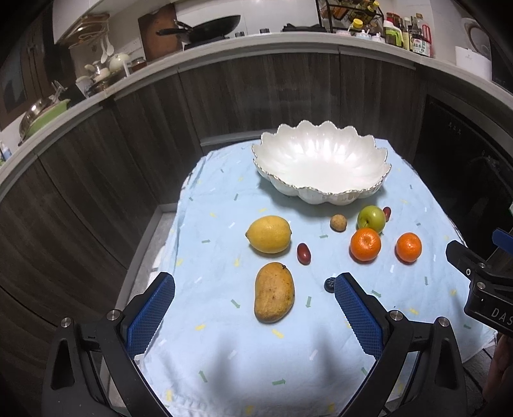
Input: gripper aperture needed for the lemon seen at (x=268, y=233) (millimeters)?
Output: 59 millimeters
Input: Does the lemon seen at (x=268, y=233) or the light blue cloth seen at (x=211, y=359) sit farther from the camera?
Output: The lemon
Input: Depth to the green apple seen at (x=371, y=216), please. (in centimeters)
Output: 25.9 centimeters
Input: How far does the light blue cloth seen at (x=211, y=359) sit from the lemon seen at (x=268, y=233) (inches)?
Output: 7.1 inches
